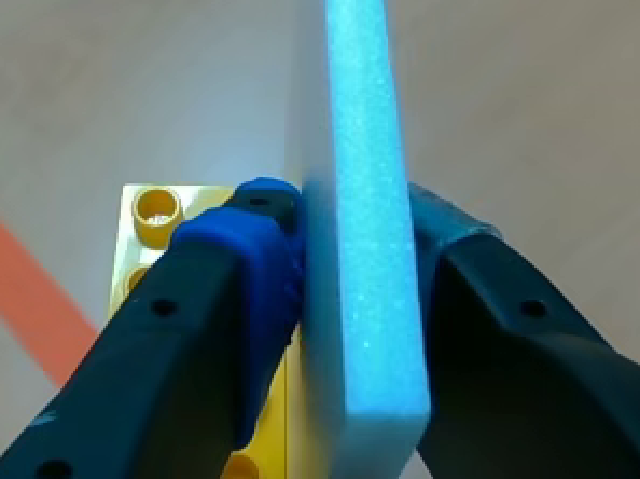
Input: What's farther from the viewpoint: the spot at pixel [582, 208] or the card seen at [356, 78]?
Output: spot at pixel [582, 208]
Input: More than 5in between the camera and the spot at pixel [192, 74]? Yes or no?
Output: yes
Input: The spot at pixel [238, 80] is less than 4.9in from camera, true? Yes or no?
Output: no
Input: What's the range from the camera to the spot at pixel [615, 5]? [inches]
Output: 13
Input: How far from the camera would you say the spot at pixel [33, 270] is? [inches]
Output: 10
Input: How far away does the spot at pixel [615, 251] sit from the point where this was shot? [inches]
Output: 10
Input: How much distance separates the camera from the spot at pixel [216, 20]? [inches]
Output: 12
